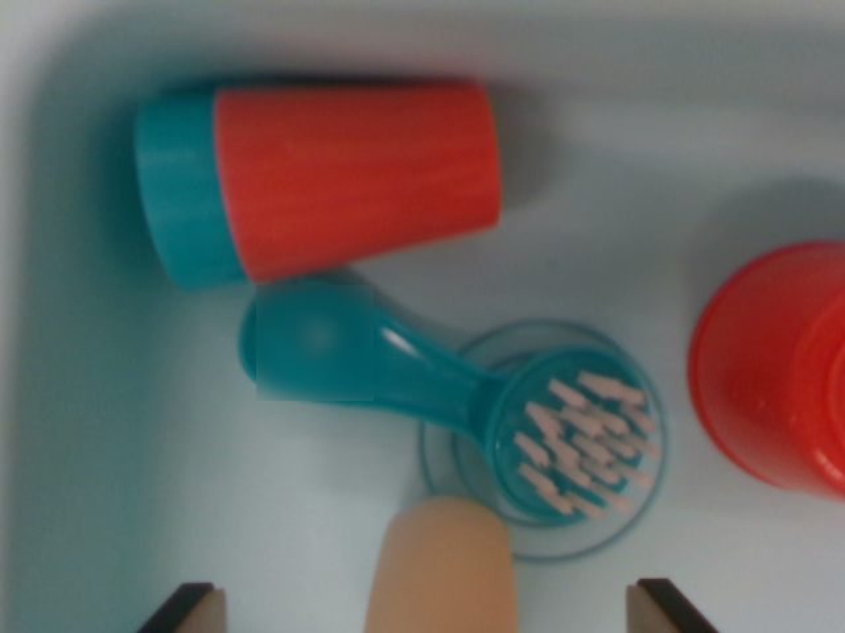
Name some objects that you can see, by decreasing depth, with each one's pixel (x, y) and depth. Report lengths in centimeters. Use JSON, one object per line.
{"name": "clear glass", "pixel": [450, 463], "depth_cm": 19.6}
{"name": "teal brush", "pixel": [564, 438], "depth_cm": 17.6}
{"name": "red cup", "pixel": [766, 373], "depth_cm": 15.9}
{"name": "orange plastic object", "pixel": [313, 178], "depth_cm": 15.7}
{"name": "orange plastic object", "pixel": [445, 565], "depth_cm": 15.5}

